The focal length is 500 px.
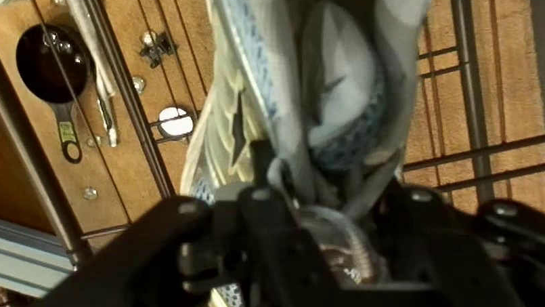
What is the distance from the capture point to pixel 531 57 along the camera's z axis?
548 mm

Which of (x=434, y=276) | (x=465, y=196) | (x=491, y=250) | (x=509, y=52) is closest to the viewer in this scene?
(x=434, y=276)

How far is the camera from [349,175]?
146 mm

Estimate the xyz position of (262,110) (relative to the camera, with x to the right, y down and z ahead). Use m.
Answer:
(-0.003, -0.012, 0.135)

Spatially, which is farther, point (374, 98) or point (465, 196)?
point (465, 196)

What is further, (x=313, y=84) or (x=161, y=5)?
(x=161, y=5)

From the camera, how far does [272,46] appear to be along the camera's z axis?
12.9cm

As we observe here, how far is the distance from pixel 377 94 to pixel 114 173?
0.526 metres

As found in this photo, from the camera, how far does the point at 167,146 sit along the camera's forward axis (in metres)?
0.589

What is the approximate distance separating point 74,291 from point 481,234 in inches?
3.72

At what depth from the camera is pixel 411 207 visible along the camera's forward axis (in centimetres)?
12.9

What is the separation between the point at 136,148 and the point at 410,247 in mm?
515

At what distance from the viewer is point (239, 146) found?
15.9 cm

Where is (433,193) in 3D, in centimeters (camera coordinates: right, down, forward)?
(4.2, 1.0, 13.7)

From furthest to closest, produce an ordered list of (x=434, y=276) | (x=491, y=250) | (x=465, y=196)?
1. (x=465, y=196)
2. (x=491, y=250)
3. (x=434, y=276)

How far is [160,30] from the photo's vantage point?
0.534 metres

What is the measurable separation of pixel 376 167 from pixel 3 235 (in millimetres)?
635

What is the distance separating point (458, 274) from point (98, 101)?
0.529 meters

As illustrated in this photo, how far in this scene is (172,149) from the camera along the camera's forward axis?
1.939 feet

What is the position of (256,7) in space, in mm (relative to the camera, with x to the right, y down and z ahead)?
(-4, -38, 125)

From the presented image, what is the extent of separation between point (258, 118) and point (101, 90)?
1.507 feet

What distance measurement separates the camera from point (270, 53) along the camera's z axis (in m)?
0.129

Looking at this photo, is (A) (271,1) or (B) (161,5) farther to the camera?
(B) (161,5)
